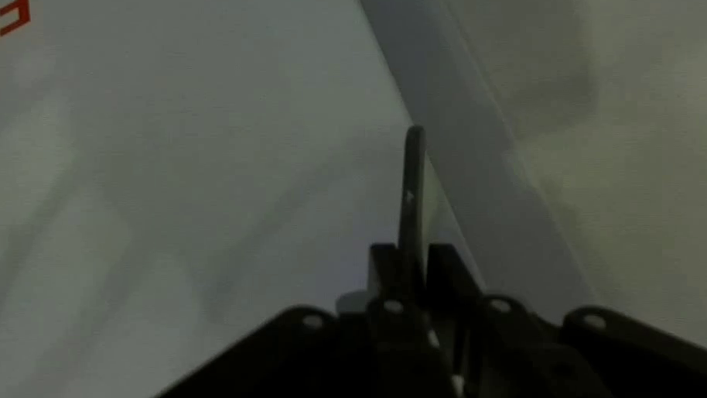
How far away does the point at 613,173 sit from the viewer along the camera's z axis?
314 millimetres

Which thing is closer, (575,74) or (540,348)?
(540,348)

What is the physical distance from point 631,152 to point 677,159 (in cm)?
2.2

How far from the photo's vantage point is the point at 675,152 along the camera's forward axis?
1.021 feet

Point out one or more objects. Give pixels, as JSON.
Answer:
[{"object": "thin dark handle", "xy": [412, 180]}]

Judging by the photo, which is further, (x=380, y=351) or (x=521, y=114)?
(x=521, y=114)

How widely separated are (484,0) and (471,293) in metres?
0.265

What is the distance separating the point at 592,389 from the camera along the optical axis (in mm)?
95

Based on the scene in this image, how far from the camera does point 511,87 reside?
33.8cm

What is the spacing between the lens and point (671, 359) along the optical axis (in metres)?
0.111

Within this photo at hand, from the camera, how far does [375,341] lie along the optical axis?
0.110 m

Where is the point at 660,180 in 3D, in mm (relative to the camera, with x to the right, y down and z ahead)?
(158, -9, 309)

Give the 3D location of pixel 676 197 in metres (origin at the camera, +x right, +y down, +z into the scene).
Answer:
(0.164, 0.000, 0.305)

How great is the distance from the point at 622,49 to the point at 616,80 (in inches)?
0.75

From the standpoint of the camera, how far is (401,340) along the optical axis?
0.361 ft

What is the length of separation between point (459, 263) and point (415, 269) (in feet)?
0.052

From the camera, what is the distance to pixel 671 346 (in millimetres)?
116
